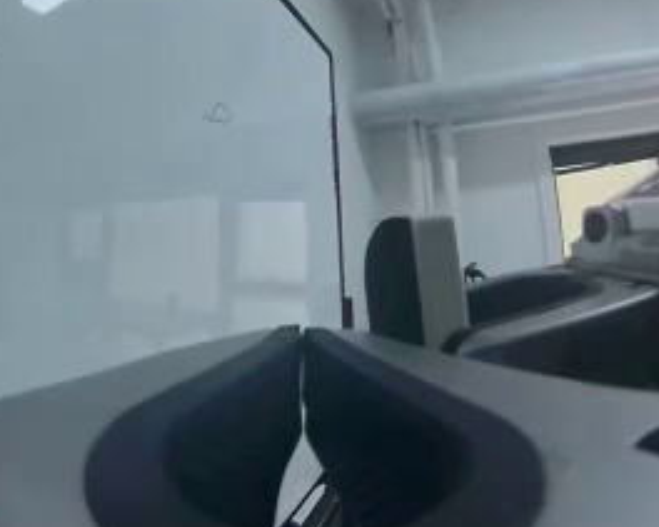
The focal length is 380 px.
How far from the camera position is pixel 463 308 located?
0.153 m

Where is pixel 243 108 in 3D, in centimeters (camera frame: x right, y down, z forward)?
(-12.0, -21.0, 47.9)

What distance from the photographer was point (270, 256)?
1.860ft

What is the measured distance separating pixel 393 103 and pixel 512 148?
3.009 feet

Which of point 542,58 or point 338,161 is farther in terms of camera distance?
point 542,58

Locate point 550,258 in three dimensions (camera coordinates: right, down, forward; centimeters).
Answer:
(142.5, 3.1, 233.2)

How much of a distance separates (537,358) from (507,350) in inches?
0.52

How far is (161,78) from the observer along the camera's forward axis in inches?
12.93

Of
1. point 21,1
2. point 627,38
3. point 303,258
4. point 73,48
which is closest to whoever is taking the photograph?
point 21,1

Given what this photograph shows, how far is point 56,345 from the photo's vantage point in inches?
10.01

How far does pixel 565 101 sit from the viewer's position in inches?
73.76

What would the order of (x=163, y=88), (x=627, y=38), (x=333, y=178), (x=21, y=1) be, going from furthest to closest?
1. (x=627, y=38)
2. (x=333, y=178)
3. (x=163, y=88)
4. (x=21, y=1)

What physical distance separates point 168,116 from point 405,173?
7.332 feet

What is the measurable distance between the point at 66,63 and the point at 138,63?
83 millimetres

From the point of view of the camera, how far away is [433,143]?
92.13 inches

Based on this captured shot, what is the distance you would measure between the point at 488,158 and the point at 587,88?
775 millimetres

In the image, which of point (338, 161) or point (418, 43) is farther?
point (418, 43)

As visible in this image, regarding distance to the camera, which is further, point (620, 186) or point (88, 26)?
point (620, 186)

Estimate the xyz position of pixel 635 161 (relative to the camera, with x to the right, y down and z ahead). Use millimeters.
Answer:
(2128, -558, 2178)

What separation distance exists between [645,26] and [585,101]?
72.5cm

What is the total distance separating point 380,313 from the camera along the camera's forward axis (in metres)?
0.162

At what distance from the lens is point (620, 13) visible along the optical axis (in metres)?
1.830

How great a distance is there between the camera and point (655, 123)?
206.1 centimetres
